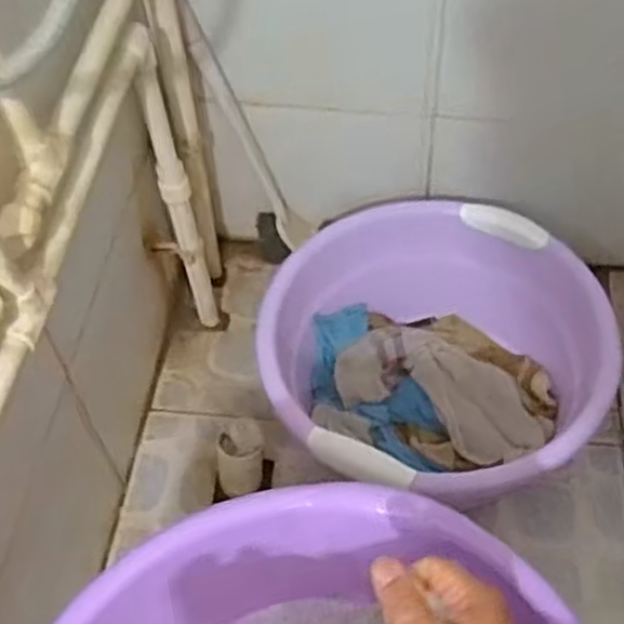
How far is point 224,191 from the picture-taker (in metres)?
1.219

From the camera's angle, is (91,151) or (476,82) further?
(476,82)

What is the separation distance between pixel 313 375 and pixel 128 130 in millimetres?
343

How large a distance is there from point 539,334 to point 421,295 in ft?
0.575

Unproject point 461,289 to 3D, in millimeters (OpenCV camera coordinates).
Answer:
(195, -28, 1091)

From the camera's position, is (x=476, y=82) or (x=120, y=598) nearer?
(x=120, y=598)

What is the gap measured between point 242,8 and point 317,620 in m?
0.674

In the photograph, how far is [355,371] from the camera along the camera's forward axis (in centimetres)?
104.4

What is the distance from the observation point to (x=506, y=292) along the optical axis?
3.428 feet

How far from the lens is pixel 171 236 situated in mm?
1054

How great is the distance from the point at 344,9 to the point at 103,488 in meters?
0.570

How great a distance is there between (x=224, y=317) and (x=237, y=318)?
17mm

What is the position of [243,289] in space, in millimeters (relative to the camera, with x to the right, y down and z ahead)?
(-91, -28, 1198)

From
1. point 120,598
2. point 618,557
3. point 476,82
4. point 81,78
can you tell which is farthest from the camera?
point 476,82

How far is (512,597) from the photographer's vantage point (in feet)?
1.695

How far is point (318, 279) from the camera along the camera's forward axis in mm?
997

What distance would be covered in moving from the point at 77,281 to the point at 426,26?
460 millimetres

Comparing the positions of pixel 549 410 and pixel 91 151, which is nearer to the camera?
pixel 91 151

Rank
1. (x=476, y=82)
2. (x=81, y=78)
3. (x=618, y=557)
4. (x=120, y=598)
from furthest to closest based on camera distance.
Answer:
(x=476, y=82)
(x=618, y=557)
(x=81, y=78)
(x=120, y=598)

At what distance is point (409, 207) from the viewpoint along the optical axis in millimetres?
1061

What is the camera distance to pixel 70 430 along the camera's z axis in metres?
0.846

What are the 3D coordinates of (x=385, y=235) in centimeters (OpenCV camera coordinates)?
(9.8, -9.7, 110.5)

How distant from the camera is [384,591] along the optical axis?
1.439ft
